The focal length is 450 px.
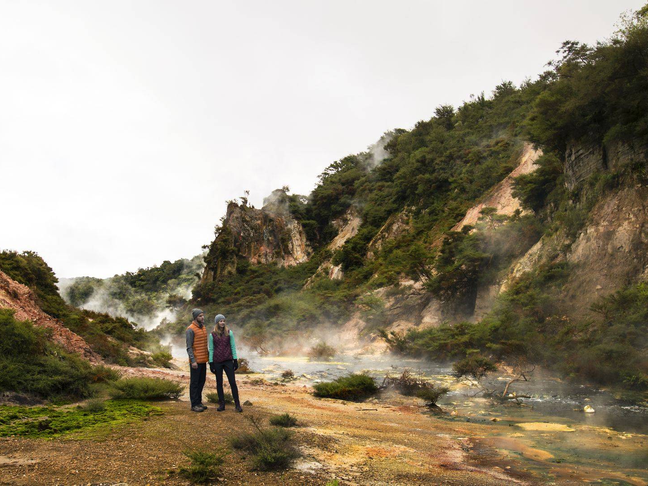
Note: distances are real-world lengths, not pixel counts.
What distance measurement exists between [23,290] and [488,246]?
23.3 meters

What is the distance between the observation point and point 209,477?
4.31 m

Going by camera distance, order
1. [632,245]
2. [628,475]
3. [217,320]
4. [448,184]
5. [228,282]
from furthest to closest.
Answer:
1. [228,282]
2. [448,184]
3. [632,245]
4. [217,320]
5. [628,475]

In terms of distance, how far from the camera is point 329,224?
191ft

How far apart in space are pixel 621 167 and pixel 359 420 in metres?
16.5

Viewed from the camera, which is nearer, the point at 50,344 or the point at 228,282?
the point at 50,344

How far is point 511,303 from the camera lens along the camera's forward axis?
19.6 metres

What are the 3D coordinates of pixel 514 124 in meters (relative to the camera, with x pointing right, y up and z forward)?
(15.50, 9.75, 38.46)

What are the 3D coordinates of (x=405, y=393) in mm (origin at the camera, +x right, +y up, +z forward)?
(2217, -4152, 12697)

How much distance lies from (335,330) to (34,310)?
73.5 feet

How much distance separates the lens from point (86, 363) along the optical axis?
31.9 ft

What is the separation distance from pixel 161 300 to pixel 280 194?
26.3 metres

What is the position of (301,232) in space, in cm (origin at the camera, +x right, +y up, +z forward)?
(-310, 140, 5942)

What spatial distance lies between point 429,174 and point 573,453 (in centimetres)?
3638

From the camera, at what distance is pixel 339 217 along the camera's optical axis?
5769 cm

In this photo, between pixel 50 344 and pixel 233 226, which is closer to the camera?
pixel 50 344

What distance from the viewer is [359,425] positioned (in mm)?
8145

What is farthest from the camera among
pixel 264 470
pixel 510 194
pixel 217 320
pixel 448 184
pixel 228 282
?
pixel 228 282

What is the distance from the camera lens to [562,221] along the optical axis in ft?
70.3

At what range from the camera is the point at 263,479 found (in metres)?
4.51

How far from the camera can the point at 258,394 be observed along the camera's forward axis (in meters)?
11.8

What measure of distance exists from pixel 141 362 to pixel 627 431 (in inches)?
610

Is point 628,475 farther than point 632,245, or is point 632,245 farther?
point 632,245
